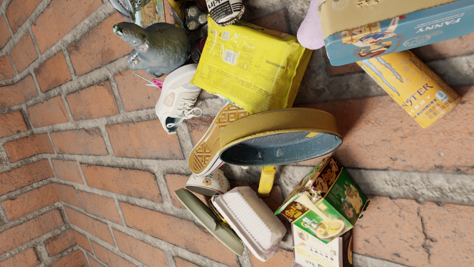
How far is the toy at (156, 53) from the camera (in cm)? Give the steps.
Edges: (114, 33), (187, 34)
Actual size across the view ~ 15.9 cm
Apparent size = sqrt((187 - 114)**2 + (34 - 33)**2) = 73 px
Focal length ~ 340 px
Depth = focal length * actual size / apparent size = 340 * 15.9 / 73 = 74.1 cm
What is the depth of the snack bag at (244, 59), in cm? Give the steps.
Edges: (201, 53), (301, 82)
Actual size across the view ~ 19.1 cm
Apparent size = sqrt((301 - 201)**2 + (82 - 53)**2) = 104 px
Depth = focal length * actual size / apparent size = 340 * 19.1 / 104 = 62.4 cm
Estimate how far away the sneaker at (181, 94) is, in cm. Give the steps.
Edges: (176, 69), (176, 132)
Actual size across the view ~ 15.3 cm
Apparent size = 132 - 69 = 63 px
Depth = focal length * actual size / apparent size = 340 * 15.3 / 63 = 82.6 cm
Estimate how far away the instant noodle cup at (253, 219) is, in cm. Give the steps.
Edges: (229, 190), (278, 250)
Actual size across the view ~ 17.1 cm
Apparent size = sqrt((278 - 229)**2 + (250 - 190)**2) = 77 px
Depth = focal length * actual size / apparent size = 340 * 17.1 / 77 = 75.5 cm
